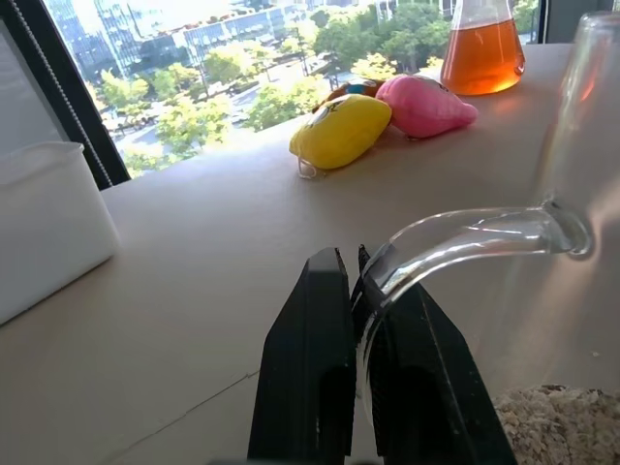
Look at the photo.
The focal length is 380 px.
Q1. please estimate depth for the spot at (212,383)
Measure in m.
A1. 0.207

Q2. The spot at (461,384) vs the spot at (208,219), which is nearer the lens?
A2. spot at (461,384)

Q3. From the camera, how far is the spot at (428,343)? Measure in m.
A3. 0.066

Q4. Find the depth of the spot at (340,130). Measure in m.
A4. 0.391

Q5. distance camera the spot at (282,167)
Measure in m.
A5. 0.457

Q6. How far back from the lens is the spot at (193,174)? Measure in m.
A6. 0.520

